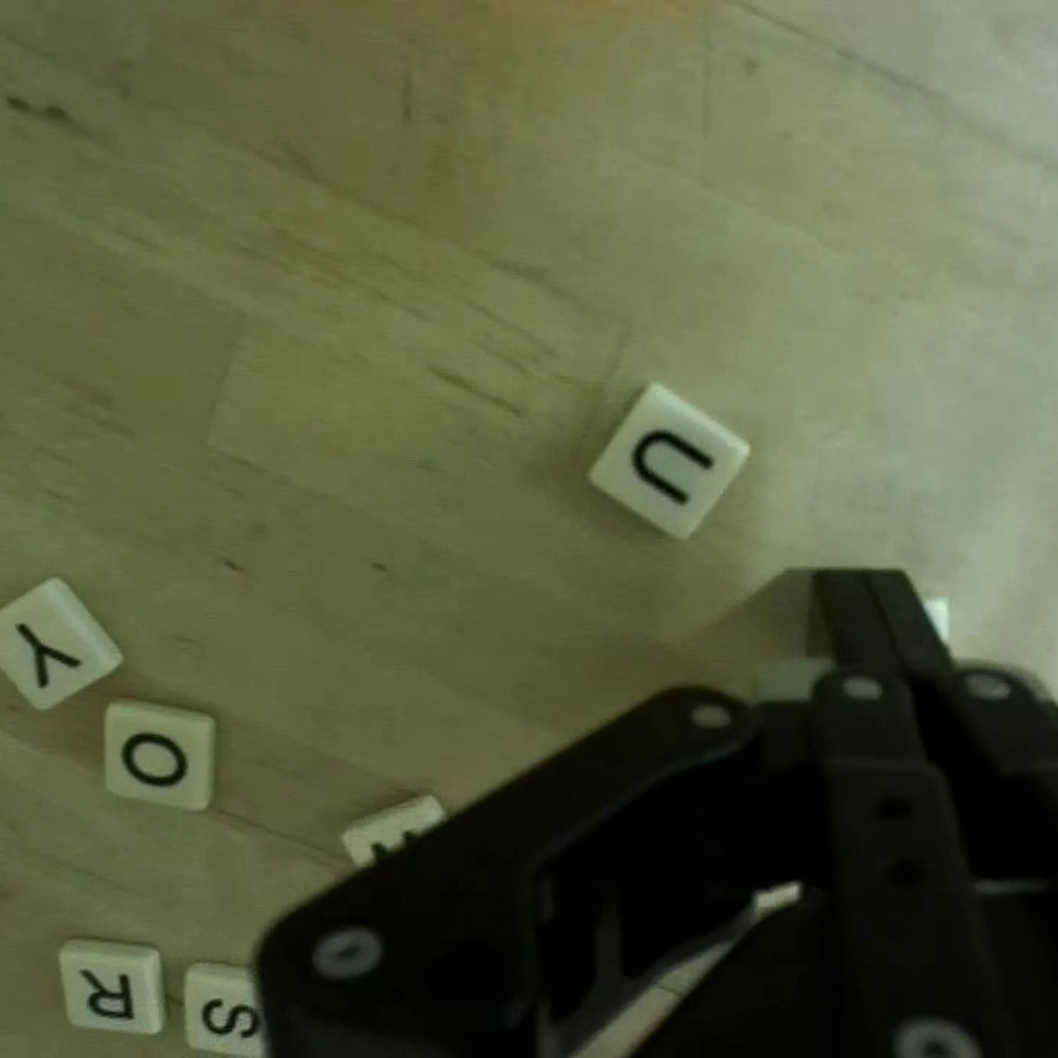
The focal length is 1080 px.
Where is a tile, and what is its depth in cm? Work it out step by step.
Location: (47, 644)
Opposite edges: (14, 601), (82, 688)
Apparent span = √((82 − 14)² + (688 − 601)²) = 110 px
Physical span ≈ 1.8 cm
Distance from the camera = focal length × physical span / apparent span = 1080 × 1.8 / 110 = 17.7 cm
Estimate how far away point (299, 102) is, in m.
0.156
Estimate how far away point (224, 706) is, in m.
0.192
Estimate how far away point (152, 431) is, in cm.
17.6
